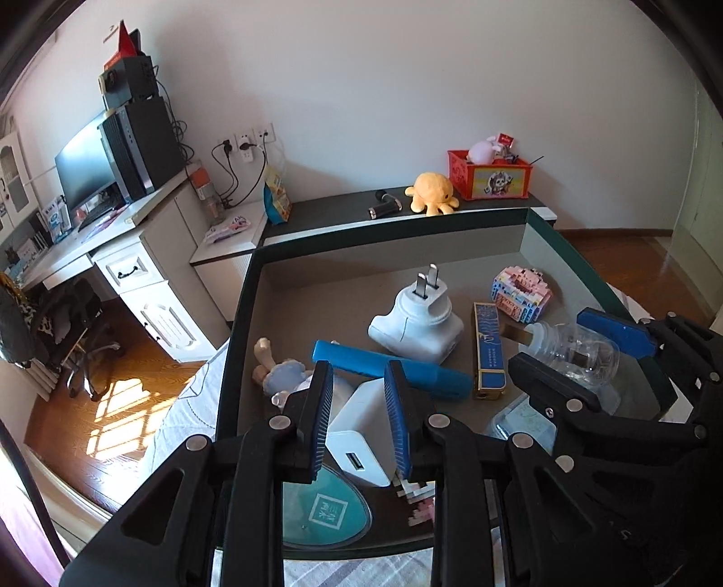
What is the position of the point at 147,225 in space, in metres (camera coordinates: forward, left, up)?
(0.687, 0.670, 0.233)

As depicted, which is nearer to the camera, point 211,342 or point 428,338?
point 428,338

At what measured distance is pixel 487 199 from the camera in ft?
3.336

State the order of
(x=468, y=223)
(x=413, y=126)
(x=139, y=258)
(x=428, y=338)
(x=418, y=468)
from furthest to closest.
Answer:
1. (x=413, y=126)
2. (x=139, y=258)
3. (x=468, y=223)
4. (x=428, y=338)
5. (x=418, y=468)

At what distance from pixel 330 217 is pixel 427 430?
1028 millimetres

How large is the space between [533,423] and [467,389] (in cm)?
5.1

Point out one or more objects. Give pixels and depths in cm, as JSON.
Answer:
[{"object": "teal disc", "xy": [324, 510], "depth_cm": 10.5}, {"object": "white charger", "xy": [360, 434], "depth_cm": 11.4}, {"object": "slim blue-and-gold box", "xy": [488, 352], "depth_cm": 17.5}, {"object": "blue tube", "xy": [419, 373], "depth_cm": 15.7}, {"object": "doll", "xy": [280, 375], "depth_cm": 16.8}, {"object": "pink brick model", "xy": [522, 287], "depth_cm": 20.4}]

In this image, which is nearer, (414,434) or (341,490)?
(414,434)

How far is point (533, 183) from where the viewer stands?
3.868 feet

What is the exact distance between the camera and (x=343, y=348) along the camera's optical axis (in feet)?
0.525

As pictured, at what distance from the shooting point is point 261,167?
1056mm

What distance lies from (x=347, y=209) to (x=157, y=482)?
1090 mm

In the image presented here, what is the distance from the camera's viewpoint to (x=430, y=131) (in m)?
1.014

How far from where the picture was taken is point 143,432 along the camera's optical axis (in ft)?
2.818

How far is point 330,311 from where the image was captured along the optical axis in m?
0.244

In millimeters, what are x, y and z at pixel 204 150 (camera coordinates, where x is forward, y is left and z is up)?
(967, 667, 646)

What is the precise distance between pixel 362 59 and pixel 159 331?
54.20 inches

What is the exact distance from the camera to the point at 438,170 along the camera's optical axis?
44.80 inches
